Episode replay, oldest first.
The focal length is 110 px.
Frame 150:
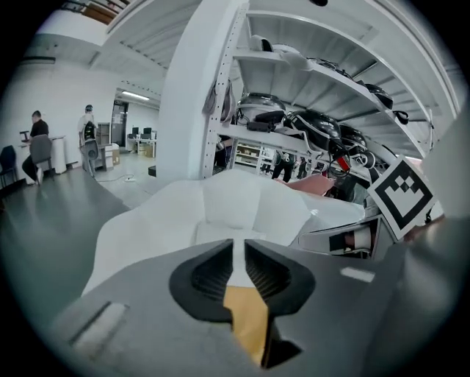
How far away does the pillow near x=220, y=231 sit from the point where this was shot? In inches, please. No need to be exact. 14 in or so.
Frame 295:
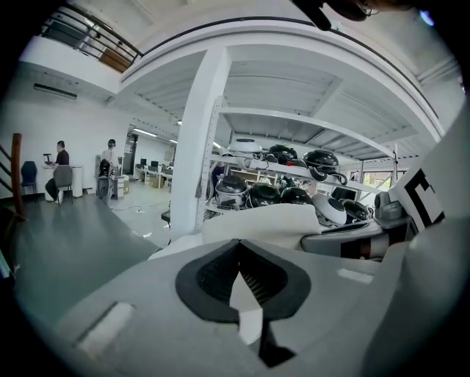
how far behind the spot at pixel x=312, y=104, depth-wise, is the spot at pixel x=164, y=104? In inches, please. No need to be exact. About 28 in further away.
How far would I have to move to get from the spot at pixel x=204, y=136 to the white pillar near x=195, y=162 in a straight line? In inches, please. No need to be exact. I get 9 in.
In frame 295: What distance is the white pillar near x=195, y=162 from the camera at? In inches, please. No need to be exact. 32 in, roughly.
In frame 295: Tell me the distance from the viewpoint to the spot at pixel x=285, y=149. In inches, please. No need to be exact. Maybe 35 in.
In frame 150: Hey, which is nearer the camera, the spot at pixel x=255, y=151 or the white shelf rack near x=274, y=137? The nearer one is the white shelf rack near x=274, y=137.
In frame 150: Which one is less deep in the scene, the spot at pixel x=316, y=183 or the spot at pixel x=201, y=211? Going with the spot at pixel x=201, y=211.
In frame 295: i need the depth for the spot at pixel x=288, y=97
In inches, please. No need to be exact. Around 61 in.
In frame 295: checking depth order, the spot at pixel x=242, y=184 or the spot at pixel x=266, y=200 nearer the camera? The spot at pixel x=266, y=200 is closest.
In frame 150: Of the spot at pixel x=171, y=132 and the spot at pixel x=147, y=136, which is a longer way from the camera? The spot at pixel x=147, y=136, by depth.
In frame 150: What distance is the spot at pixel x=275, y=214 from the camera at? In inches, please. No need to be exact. Estimated at 16 in.
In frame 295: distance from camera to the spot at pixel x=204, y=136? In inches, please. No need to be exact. About 33 in.
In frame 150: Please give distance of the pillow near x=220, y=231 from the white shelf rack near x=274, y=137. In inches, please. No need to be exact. Close to 17 in.
